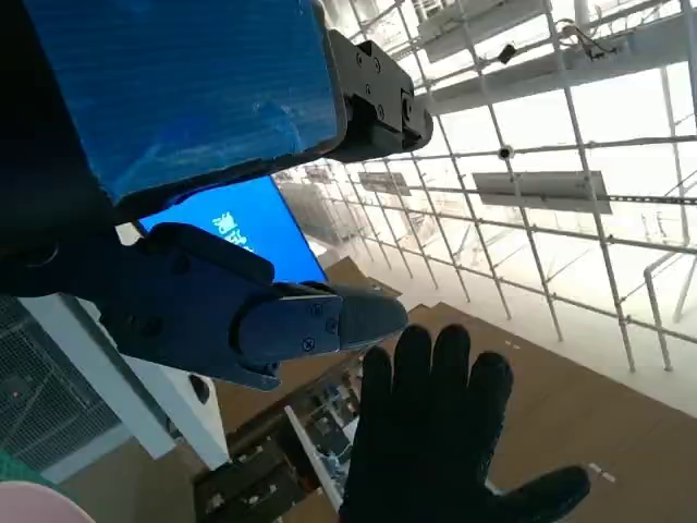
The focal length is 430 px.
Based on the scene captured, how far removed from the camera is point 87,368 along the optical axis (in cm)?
82.1

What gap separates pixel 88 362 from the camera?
822mm

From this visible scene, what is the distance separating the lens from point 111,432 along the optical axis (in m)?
0.926

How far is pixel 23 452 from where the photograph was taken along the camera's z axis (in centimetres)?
88.4

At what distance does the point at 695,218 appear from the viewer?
2528 millimetres

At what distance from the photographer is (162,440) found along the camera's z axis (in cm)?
87.1

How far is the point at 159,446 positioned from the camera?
2.850ft

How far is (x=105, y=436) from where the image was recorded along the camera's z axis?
0.920 m
